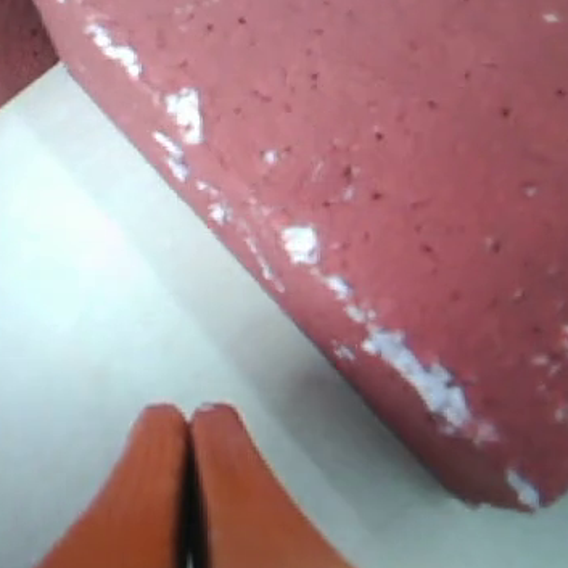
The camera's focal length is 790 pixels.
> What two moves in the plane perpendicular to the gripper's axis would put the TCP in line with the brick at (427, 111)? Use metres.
0.033m right; 0.052m up
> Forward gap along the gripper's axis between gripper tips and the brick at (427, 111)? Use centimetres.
1.2cm
